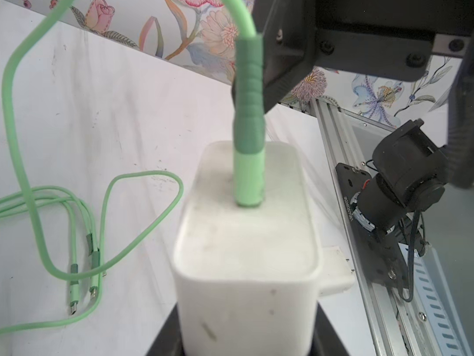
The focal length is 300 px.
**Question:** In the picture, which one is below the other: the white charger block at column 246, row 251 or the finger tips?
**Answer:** the finger tips

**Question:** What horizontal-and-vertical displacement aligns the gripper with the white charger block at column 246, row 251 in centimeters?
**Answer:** 0.1 cm to the left / 4.3 cm up

